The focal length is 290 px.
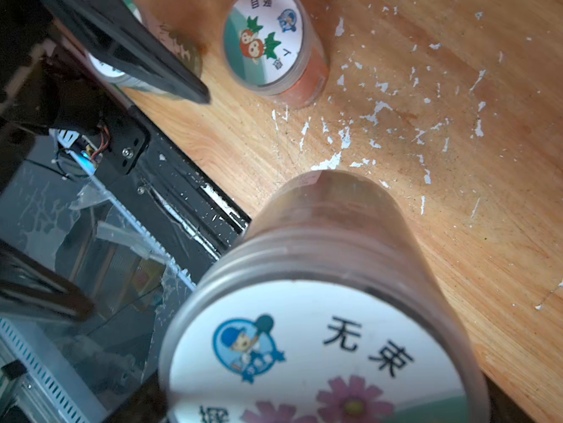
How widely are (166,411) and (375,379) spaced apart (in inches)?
2.25

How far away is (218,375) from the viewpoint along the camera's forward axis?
79mm

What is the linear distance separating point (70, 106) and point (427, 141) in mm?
433

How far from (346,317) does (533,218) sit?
0.296m

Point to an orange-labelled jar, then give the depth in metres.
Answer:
(270, 40), 0.245 metres

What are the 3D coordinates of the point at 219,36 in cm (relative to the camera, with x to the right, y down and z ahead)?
(-7.4, -20.1, 35.9)

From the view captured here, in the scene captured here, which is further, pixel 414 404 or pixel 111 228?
pixel 111 228

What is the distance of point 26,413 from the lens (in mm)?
607

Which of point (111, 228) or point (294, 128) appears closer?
point (294, 128)

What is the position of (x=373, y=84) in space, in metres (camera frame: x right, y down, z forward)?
(0.100, -0.128, 0.295)

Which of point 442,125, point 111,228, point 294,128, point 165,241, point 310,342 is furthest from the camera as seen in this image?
point 111,228

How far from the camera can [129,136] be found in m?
0.422

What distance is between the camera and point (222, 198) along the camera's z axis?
1.270 ft

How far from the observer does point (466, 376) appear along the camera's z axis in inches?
2.68

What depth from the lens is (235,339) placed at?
75 millimetres

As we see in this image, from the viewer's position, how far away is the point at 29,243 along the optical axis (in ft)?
1.763

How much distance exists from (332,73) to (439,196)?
172mm

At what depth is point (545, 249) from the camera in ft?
0.821

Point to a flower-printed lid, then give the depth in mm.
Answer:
(315, 354), 73 mm
